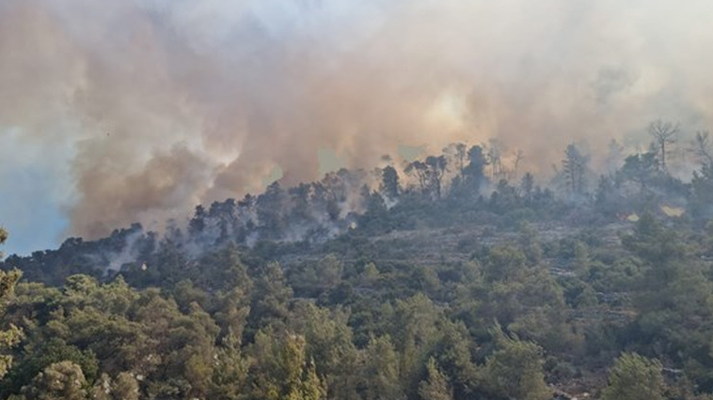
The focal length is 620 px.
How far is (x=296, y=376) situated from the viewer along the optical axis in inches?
575

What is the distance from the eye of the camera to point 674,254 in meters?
30.3

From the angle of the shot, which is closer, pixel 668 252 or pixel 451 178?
pixel 668 252

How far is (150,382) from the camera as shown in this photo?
32229mm

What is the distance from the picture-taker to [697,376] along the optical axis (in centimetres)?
2446

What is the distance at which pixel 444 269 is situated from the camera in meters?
46.4

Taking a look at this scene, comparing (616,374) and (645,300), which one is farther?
(645,300)

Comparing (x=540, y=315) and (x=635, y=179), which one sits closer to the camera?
(x=540, y=315)

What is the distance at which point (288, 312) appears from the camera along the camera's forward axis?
142 ft

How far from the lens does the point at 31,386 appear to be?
22.7 m

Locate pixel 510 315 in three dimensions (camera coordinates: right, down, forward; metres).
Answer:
(8.72, 6.59, 34.79)

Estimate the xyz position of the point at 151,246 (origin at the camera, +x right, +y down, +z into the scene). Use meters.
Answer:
(-23.23, 5.31, 70.99)

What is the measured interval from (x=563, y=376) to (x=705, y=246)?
15.3m

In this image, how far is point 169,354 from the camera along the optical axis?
34137 millimetres

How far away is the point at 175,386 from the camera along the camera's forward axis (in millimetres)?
32004

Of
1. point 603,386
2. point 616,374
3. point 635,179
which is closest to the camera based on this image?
point 616,374

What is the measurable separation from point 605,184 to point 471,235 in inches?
532

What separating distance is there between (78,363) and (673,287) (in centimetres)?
2712

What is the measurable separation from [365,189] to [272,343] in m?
39.2

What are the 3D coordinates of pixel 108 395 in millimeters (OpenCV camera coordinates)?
(-10443, 8278, 26314)

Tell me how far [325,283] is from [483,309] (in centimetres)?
1727

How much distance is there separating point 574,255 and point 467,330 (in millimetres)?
16188

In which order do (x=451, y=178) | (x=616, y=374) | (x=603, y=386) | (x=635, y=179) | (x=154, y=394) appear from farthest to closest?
(x=451, y=178) > (x=635, y=179) > (x=154, y=394) > (x=603, y=386) > (x=616, y=374)
